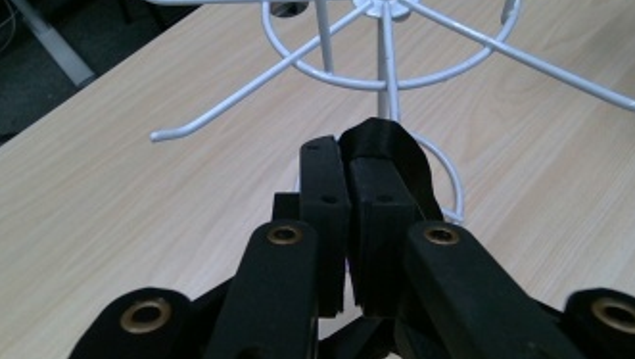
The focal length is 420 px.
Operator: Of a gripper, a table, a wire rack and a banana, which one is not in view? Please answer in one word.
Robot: Banana
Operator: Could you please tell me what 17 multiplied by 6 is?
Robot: 17 multiplied by 6 is 102.
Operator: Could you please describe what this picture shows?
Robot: A closed black gripper with brass-coloured pivots reaches towards a white wire rack with spreading arms on a light wood-grain table.
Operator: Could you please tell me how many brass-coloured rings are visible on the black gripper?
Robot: There are four brass-coloured rings visible on the gripper.
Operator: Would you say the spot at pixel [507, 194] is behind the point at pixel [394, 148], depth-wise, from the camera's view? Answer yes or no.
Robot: yes
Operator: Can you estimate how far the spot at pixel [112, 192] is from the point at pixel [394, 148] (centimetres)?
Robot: 34
